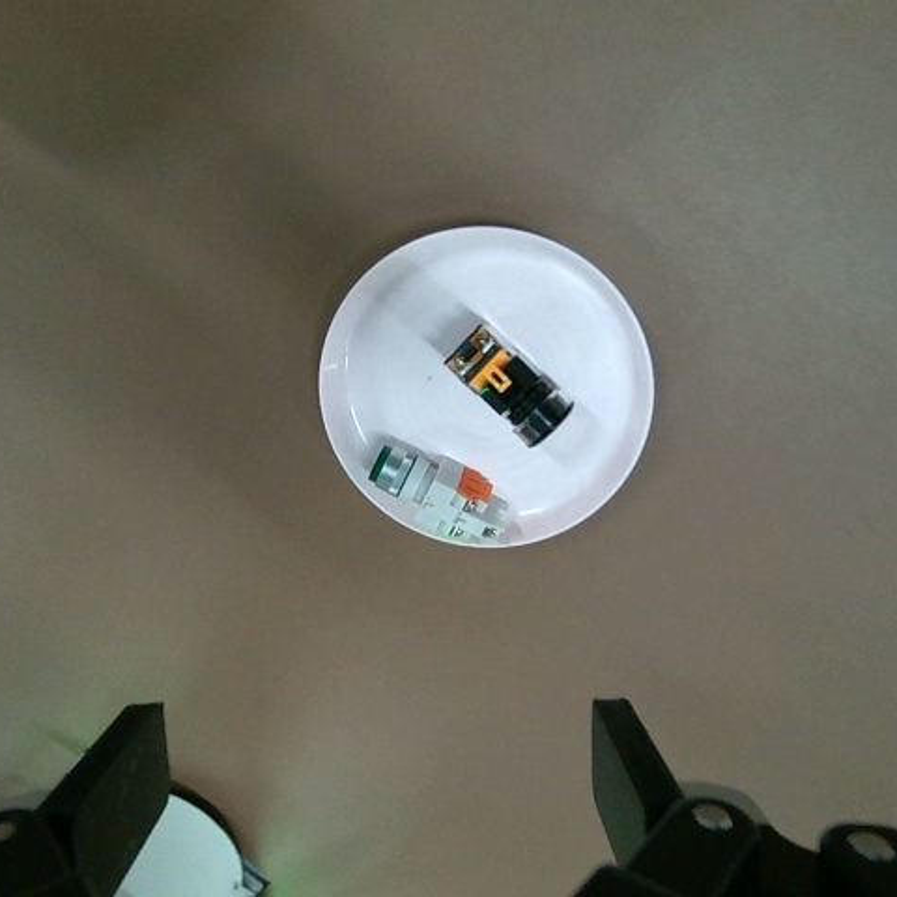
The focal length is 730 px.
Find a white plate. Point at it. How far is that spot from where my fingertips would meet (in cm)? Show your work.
Where the fingertips would meet: pixel (379, 715), depth ≈ 16.4 cm
White plate: pixel (387, 387), depth ≈ 41.8 cm
Ahead = object depth − fingertip depth = 41.8 − 16.4 = 25.4 cm
Right of the fingertips ≈ -1.2 cm
Down from the fingertips ≈ -9.7 cm
Straight-line distance = √(ahead² + right² + down²) = √(25.4² + (-1.2)² + (-9.7)²) = 27.2 cm
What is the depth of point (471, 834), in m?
0.542
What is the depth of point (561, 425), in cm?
41.0
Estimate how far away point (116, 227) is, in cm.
41.5
